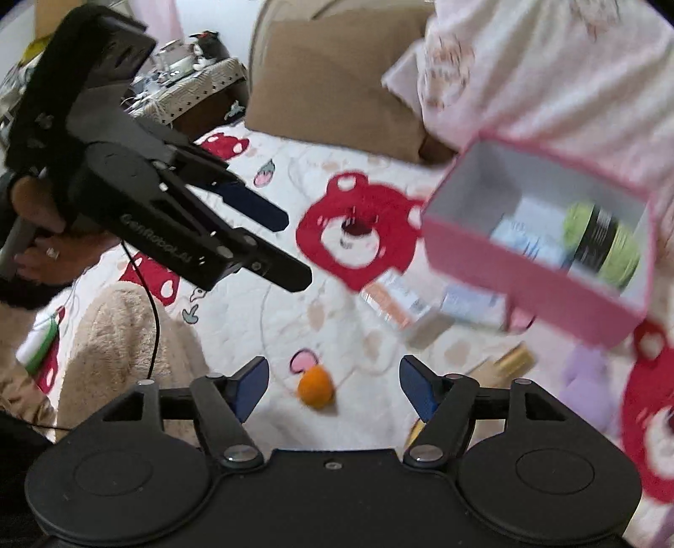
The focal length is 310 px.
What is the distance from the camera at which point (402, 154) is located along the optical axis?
1.581 ft

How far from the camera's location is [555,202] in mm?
350

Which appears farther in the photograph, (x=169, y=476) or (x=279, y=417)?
(x=279, y=417)

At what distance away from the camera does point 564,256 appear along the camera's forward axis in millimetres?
304

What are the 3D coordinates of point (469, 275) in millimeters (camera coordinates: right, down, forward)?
(154, -21, 336)

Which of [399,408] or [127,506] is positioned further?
[399,408]

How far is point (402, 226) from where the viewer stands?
43.8 cm

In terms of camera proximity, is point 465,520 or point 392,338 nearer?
point 465,520

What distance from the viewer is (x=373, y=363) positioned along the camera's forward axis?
34.6 cm

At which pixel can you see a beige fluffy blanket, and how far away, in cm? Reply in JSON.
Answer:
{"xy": [122, 333], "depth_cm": 29.1}

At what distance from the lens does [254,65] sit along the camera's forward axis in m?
0.860

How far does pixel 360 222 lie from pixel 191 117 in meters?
1.093

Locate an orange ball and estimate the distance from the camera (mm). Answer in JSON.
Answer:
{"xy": [316, 387], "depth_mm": 319}

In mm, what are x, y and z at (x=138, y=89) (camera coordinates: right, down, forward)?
(-919, -961, 1029)

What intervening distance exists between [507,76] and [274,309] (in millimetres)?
461

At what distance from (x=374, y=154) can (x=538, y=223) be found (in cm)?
31.1

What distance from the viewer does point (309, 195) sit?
0.532 metres

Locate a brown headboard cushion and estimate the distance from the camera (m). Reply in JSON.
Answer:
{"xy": [337, 84], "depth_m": 0.513}

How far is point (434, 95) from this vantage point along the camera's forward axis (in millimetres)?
394

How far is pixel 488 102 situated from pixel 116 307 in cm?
55.3
